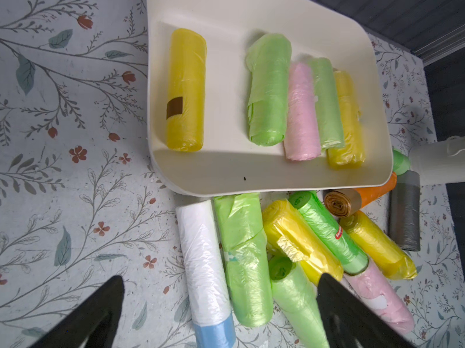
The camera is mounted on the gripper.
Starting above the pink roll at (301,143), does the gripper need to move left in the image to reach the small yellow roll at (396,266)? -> no
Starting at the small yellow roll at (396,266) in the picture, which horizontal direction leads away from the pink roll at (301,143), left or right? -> right
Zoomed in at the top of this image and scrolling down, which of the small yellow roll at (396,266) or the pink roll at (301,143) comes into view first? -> the pink roll
